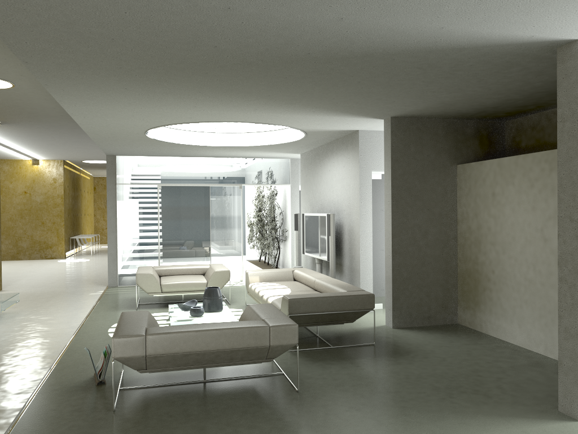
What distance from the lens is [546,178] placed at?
5100mm

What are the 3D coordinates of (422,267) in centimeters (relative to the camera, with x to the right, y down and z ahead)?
(174, 66, 651)

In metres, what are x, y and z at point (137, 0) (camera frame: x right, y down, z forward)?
(-0.85, -1.21, 2.80)

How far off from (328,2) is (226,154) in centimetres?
768

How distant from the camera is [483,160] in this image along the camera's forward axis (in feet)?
22.0

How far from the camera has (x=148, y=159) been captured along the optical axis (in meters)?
10.5

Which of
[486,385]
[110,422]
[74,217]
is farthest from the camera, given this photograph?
[74,217]

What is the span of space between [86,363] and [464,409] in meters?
3.61

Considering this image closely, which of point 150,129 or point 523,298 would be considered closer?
point 523,298

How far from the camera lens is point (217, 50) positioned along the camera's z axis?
12.1 feet

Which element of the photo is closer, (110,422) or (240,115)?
(110,422)

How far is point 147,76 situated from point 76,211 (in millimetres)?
16393

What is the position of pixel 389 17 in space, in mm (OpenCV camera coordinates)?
(623, -1230, 3094)

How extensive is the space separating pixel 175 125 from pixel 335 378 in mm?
5462

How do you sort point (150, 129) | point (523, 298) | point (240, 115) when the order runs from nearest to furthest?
point (523, 298)
point (240, 115)
point (150, 129)

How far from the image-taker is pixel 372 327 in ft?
21.2

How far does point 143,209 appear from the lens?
10.4 metres

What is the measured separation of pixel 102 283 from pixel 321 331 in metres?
6.34

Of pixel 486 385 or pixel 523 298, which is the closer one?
pixel 486 385

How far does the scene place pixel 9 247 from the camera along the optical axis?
16.3m

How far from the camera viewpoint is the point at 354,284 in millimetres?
7644

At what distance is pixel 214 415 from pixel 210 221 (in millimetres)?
7248

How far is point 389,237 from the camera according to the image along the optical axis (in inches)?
254
